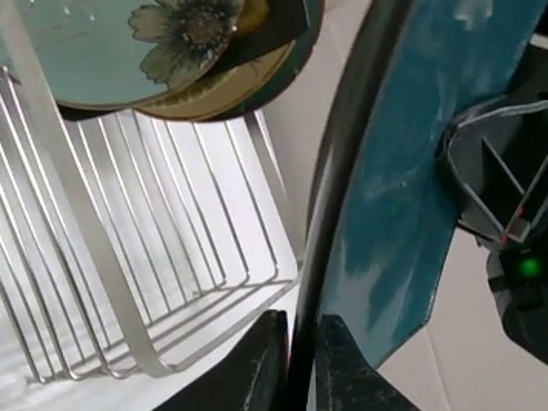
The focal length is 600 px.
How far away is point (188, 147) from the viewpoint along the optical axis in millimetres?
713

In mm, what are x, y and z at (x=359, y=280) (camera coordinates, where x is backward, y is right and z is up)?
(-187, 27, -24)

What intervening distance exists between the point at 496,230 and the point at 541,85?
6.9 centimetres

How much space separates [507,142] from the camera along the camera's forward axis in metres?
0.277

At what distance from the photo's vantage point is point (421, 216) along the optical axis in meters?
0.223

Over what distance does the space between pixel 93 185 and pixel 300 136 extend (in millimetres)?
557

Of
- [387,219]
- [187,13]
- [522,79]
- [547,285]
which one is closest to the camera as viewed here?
[387,219]

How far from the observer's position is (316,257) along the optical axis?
0.134 m

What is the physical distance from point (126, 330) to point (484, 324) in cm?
69.9

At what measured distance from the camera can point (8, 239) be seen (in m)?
0.405

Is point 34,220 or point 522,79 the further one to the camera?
point 34,220

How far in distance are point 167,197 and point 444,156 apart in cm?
42.7

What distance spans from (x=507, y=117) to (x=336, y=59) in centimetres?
77.8

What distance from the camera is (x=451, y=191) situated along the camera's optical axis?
0.822ft

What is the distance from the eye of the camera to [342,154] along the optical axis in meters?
0.131

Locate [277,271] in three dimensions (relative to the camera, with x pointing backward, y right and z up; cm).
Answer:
(-81.7, 0.6, -9.0)

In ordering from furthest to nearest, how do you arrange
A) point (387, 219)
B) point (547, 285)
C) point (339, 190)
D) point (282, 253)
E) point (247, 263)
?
point (282, 253)
point (247, 263)
point (547, 285)
point (387, 219)
point (339, 190)

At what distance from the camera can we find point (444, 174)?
0.787ft

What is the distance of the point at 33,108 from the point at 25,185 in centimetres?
14.1

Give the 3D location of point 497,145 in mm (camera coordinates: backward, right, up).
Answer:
(-272, 103, 28)

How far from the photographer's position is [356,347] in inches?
4.45

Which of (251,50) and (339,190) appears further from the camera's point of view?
(251,50)

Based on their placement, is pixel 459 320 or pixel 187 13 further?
pixel 459 320
